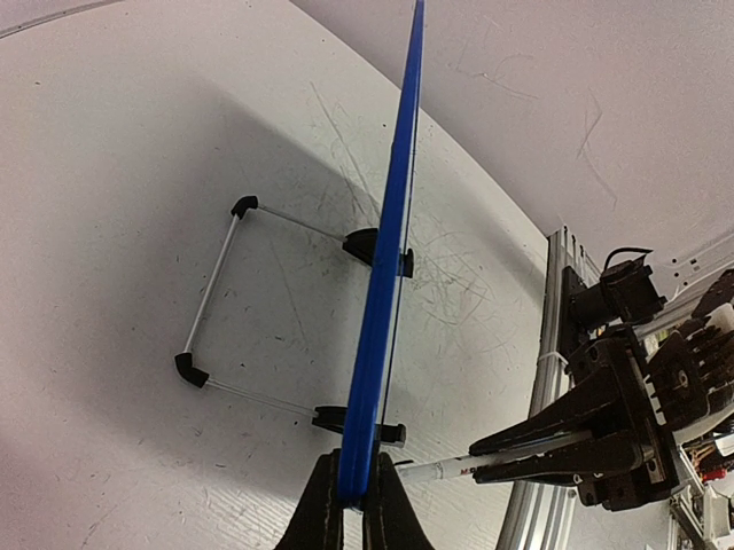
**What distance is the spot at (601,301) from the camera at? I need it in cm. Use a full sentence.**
The spot at (601,301) has a depth from the camera of 48 cm.

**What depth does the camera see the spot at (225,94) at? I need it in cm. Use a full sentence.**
The spot at (225,94) lies at roughly 37 cm from the camera.

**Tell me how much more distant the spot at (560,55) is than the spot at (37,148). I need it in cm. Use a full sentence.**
From the camera, the spot at (560,55) is more distant than the spot at (37,148) by 25 cm.

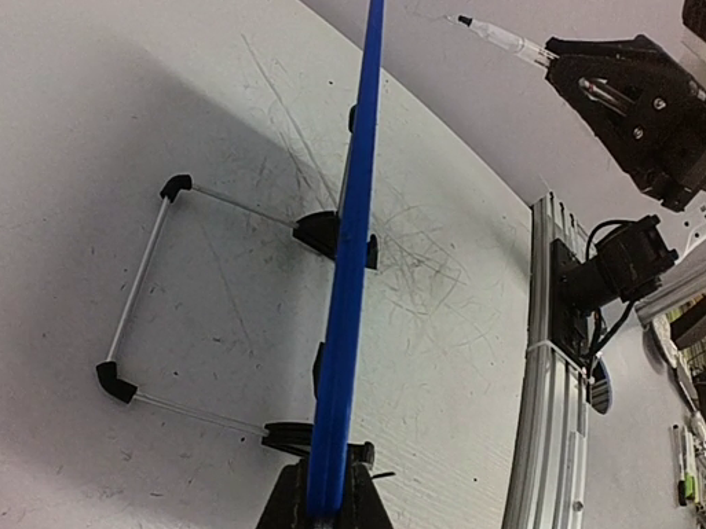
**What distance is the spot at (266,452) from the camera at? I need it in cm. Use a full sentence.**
The spot at (266,452) has a depth from the camera of 26 cm.

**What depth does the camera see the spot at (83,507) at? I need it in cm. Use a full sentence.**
The spot at (83,507) lies at roughly 18 cm from the camera.

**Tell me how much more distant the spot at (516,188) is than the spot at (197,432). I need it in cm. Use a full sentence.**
From the camera, the spot at (516,188) is more distant than the spot at (197,432) by 46 cm.

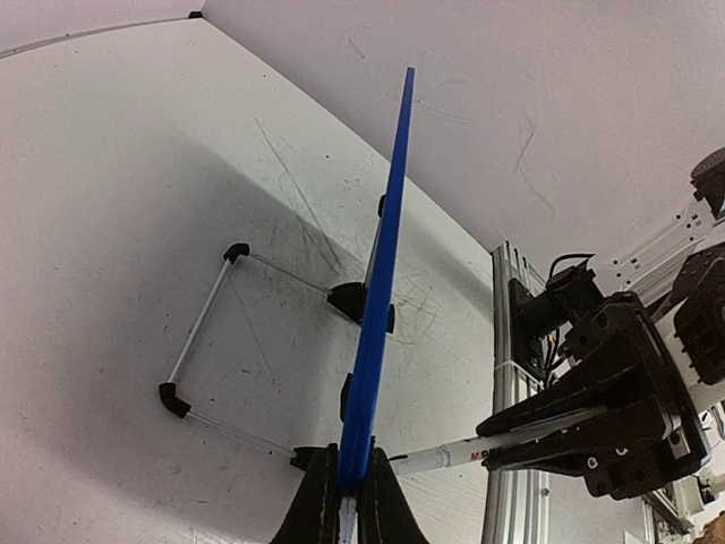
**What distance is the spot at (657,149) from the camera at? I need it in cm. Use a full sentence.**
The spot at (657,149) has a depth from the camera of 51 cm.

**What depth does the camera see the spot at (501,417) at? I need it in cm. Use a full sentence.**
The spot at (501,417) lies at roughly 14 cm from the camera.

